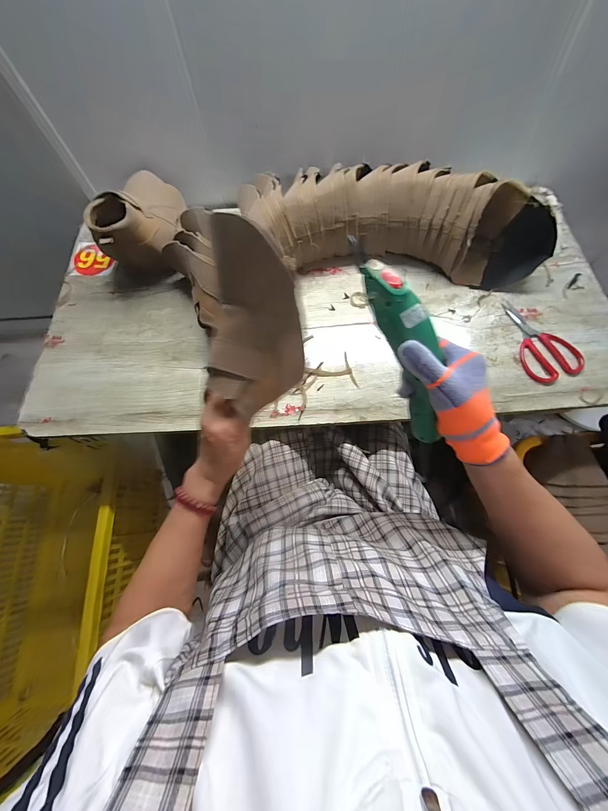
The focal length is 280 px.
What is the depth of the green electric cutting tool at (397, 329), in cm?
30.2
